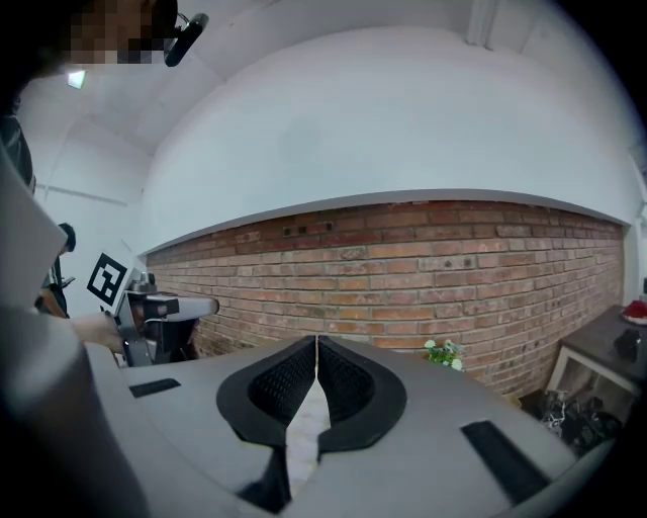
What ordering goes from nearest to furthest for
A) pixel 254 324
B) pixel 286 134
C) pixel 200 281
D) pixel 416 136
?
1. pixel 416 136
2. pixel 286 134
3. pixel 254 324
4. pixel 200 281

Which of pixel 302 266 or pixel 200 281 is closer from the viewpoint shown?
pixel 302 266

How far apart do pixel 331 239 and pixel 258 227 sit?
38.6 centimetres

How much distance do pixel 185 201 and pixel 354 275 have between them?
1126 mm

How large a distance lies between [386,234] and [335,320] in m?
0.396

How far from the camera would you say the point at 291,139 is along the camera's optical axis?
0.524m

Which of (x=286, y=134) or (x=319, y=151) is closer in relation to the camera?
(x=319, y=151)

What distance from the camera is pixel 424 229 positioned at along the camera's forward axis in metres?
0.502

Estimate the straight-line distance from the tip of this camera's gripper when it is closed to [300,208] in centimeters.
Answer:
51.3

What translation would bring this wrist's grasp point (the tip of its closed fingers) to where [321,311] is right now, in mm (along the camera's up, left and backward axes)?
(-152, -16, -509)

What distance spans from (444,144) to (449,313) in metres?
0.600

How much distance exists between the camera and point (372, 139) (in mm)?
426

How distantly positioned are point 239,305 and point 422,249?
2.964ft

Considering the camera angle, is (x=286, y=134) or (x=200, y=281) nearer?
(x=286, y=134)

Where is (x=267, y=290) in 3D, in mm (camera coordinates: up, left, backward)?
(-140, 251, -703)

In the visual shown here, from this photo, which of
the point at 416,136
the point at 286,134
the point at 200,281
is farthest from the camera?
the point at 200,281

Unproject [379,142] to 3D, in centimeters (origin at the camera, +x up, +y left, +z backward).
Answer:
(40.3, -20.2, -41.9)

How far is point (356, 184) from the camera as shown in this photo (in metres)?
0.444

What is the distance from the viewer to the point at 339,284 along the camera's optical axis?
59.8cm

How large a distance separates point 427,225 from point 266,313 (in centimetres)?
79.6

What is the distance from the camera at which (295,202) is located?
508 millimetres

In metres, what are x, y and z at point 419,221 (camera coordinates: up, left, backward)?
(0.153, -0.374, -0.508)

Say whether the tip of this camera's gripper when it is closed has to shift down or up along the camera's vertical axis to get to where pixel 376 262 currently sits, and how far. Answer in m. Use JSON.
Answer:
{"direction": "up", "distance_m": 0.050}

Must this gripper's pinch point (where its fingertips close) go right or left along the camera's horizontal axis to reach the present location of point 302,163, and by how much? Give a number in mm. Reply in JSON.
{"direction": "left", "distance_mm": 56}

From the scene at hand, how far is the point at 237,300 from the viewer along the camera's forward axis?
0.767m

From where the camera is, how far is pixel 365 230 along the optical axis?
0.572 meters

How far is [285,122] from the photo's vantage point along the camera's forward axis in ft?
1.769
